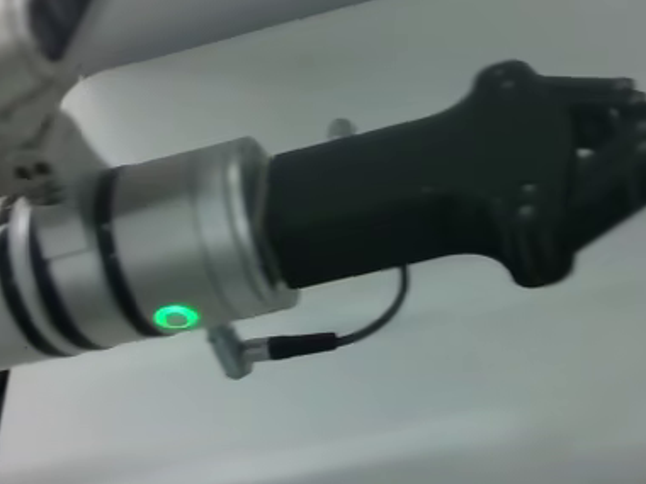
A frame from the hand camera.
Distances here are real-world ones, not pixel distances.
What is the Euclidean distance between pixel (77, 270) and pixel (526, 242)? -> The distance separating pixel (77, 270) and pixel (526, 242) is roughly 11.3 centimeters.
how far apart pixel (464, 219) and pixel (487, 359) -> The direct distance between pixel (464, 219) and pixel (487, 359) works out to 15.4 centimeters.
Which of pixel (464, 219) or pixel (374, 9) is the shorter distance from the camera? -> Of pixel (464, 219) and pixel (374, 9), the camera is closer to pixel (464, 219).
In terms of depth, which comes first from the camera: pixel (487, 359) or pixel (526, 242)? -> In the comparison between pixel (487, 359) and pixel (526, 242), the closer to the camera is pixel (526, 242).
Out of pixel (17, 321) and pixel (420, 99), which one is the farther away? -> Of the pair pixel (17, 321) and pixel (420, 99), the one farther out is pixel (420, 99).
